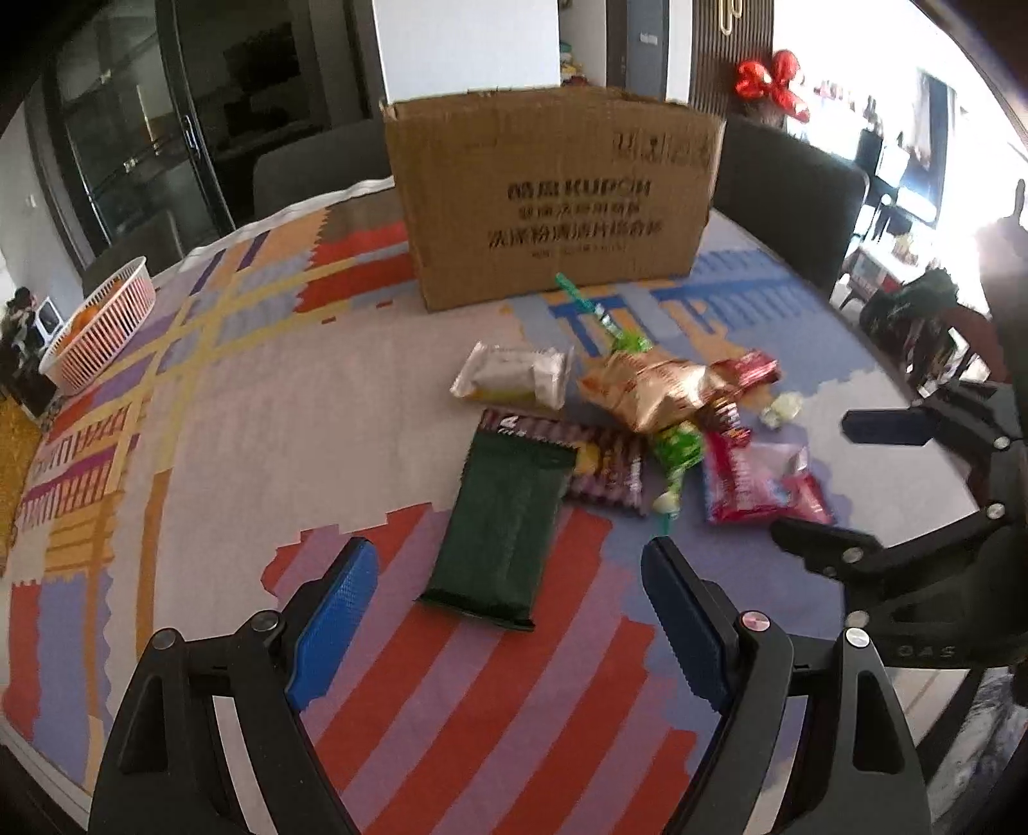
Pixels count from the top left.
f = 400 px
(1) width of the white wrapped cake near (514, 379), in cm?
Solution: 3.3
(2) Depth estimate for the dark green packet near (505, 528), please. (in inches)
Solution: 6.7
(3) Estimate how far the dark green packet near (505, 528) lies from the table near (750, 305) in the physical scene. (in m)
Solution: 0.280
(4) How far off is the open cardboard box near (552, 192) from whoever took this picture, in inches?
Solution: 8.6
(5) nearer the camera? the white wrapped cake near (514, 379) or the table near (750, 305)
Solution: white wrapped cake
